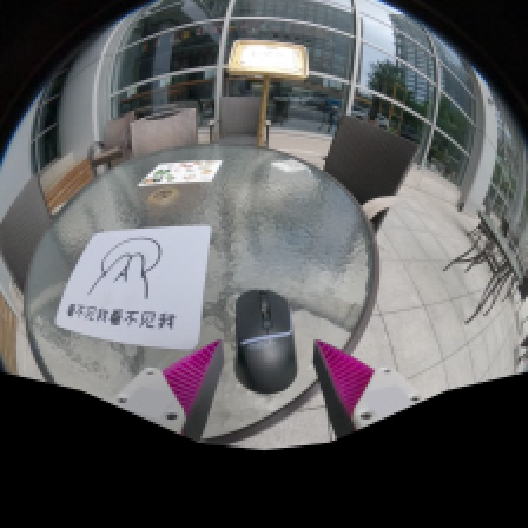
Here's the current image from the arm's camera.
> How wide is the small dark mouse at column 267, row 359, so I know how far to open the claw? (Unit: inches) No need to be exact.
about 2 in
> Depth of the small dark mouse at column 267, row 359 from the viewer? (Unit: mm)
about 172 mm
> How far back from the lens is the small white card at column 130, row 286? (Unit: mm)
about 245 mm
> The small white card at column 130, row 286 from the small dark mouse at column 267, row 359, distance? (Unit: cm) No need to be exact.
about 21 cm
